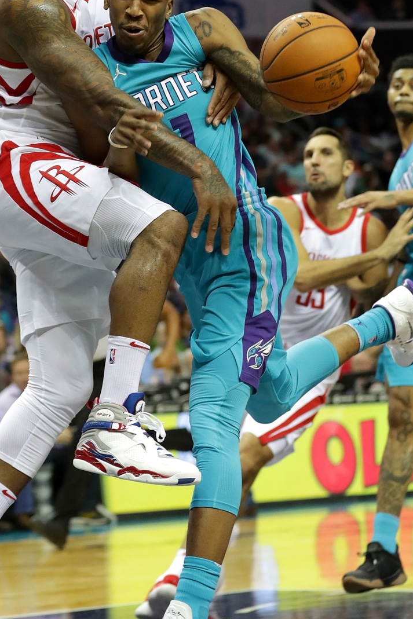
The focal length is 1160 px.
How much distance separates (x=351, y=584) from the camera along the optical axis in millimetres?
5562

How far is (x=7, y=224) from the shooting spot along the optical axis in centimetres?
393

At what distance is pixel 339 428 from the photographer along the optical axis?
11019 mm

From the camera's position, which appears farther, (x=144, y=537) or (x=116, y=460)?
(x=144, y=537)

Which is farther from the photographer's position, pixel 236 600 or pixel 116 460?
pixel 236 600

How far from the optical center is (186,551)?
3649mm

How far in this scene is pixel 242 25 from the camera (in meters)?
22.2

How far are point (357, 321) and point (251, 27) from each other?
729 inches

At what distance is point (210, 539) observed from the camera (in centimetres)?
361

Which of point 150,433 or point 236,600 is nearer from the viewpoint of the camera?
point 150,433

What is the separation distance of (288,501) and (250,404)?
684 cm

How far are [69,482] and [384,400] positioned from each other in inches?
169

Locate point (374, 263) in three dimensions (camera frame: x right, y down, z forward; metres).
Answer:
(0.88, -0.24, 6.10)

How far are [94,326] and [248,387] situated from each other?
673mm

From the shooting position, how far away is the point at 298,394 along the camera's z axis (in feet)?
13.8

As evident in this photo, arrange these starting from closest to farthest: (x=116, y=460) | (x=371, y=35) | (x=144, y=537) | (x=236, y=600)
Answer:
(x=116, y=460) < (x=371, y=35) < (x=236, y=600) < (x=144, y=537)

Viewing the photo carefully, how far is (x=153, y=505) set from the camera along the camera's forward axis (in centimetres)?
1016

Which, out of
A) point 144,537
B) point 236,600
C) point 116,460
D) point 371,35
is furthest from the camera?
point 144,537

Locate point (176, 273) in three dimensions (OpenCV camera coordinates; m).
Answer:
(-0.11, -0.13, 4.19)

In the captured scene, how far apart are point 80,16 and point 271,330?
132 cm

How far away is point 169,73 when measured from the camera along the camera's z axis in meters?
3.98

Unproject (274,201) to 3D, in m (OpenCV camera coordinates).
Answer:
(0.39, -0.62, 6.68)

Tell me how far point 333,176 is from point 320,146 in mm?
192
